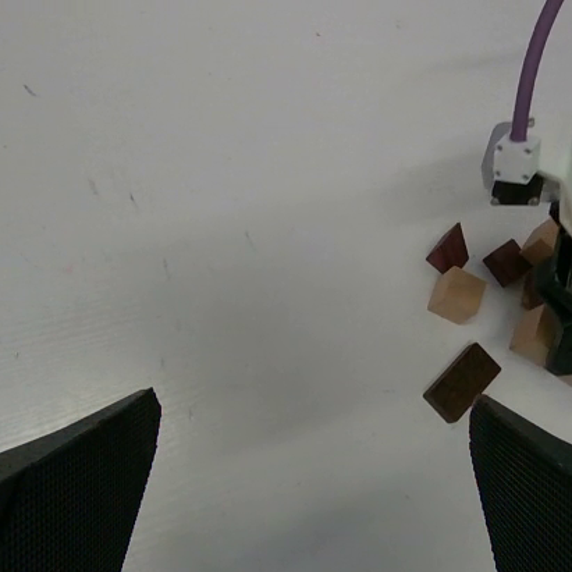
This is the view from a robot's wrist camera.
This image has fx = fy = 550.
1. Would the dark reddish-brown block at (450, 251) survive a crop that discards the left half of the image?
yes
2. If I tell the robot to shift its gripper leftward in the camera frame, will that help it reach the dark reddish-brown block at (450, 251)?
no
